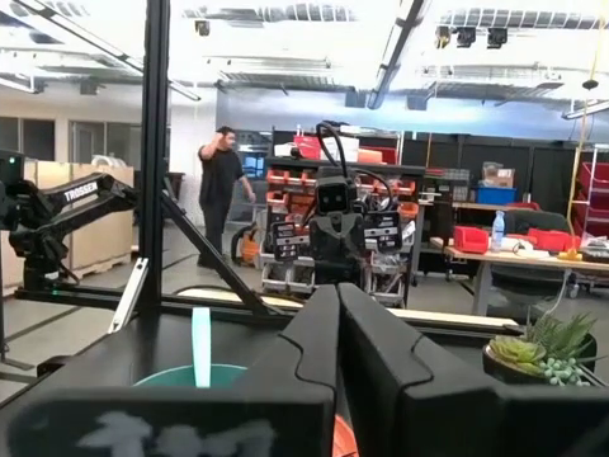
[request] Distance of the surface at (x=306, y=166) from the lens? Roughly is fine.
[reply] ~227 cm
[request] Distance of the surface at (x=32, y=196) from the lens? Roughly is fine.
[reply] ~73 cm
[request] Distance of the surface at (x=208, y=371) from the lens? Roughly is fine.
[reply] ~39 cm
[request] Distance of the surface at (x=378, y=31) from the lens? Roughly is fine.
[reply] ~399 cm
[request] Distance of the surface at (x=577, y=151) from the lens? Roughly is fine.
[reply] ~387 cm
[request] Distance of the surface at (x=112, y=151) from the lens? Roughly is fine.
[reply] ~479 cm
